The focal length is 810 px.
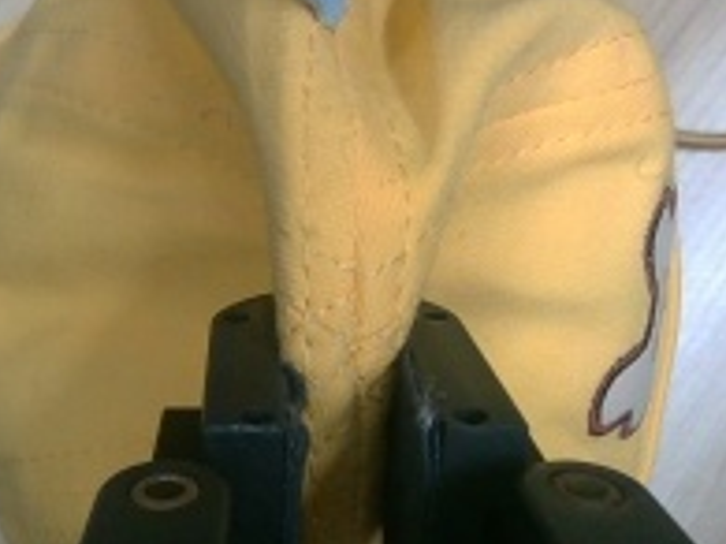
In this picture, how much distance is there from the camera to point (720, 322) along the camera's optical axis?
314 mm

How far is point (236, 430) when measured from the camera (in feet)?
0.255

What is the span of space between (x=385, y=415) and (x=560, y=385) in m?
0.043

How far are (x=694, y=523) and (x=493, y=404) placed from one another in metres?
0.261

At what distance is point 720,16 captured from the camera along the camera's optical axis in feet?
1.049

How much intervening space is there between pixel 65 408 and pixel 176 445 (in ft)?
0.190

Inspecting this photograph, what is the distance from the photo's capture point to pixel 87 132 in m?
0.137

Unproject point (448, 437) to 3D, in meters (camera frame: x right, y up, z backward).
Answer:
(0.008, -0.016, -0.079)

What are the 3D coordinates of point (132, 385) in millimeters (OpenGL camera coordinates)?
(-39, -19, -132)

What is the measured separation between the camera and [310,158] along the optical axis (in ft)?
0.284

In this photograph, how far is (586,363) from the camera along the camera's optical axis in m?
0.128

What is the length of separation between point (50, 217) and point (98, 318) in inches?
0.77

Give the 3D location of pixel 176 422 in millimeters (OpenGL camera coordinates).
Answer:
(-21, -17, -89)

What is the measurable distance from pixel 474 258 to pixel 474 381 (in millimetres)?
33

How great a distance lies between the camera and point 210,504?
69 millimetres

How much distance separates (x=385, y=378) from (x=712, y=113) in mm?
263

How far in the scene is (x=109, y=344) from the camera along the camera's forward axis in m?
0.134

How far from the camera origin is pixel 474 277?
0.392 ft
